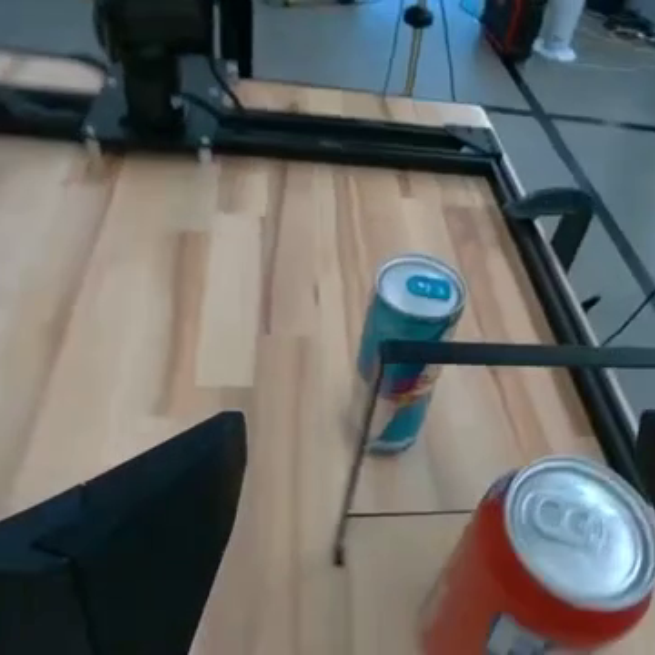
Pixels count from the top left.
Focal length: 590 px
Prompt: In this wrist-cam shot, is the orange aluminium can on the left or the right side of the fingers?
Response: Right

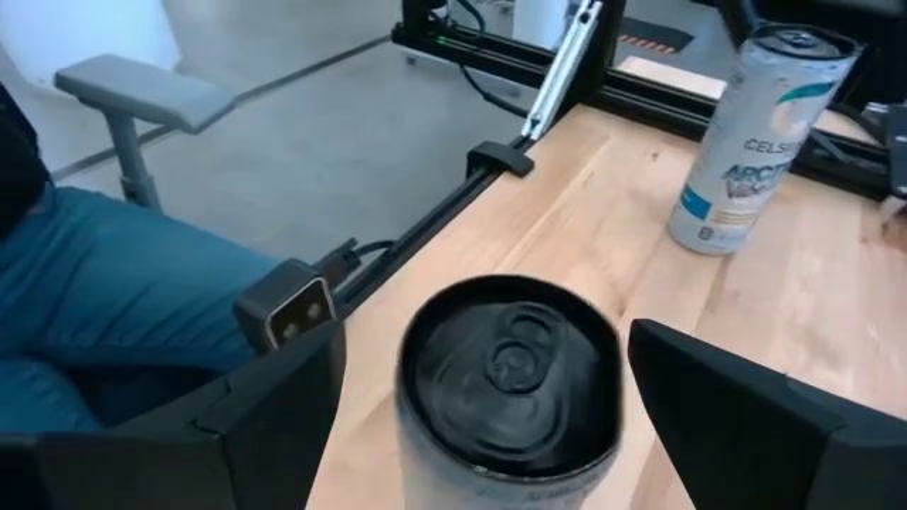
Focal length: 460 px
Prompt: In this wrist-cam shot, is the can seen at (795, 63) on the left or the right side of the fingers?
Response: Right

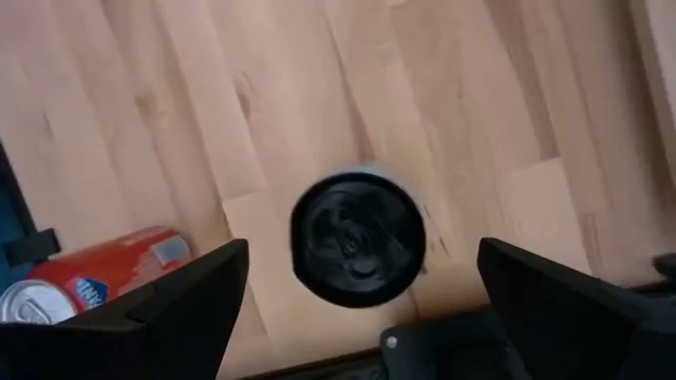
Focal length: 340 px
Prompt: In this wrist-cam shot, is the can seen at (104, 270) on the left or the right side of the fingers?
Response: Left

